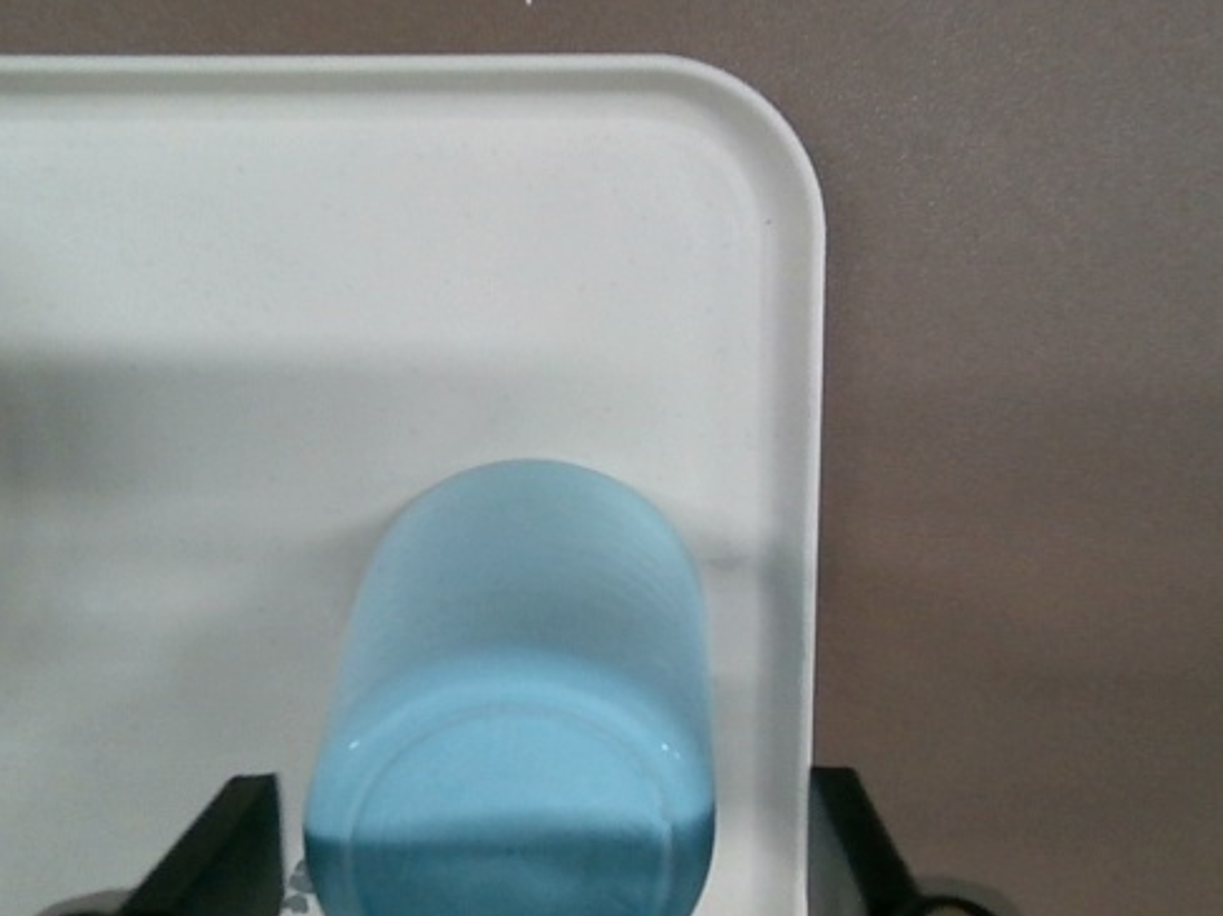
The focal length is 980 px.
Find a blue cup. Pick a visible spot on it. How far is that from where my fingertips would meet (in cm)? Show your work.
Where the fingertips would meet: pixel (548, 797), depth ~ 16.4 cm
Blue cup: pixel (514, 796), depth ~ 12.3 cm
Forward = object depth - fingertip depth = 12.3 - 16.4 = -4.1 cm
Right of the fingertips ~ -0.2 cm
Down from the fingertips ~ -1.6 cm
Total distance = sqrt(forward**2 + right**2 + down**2) = sqrt((-4.1)**2 + (-0.2)**2 + (-1.6)**2) = 4.4 cm
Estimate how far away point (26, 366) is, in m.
0.193
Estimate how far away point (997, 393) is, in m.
0.210
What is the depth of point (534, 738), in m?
0.123
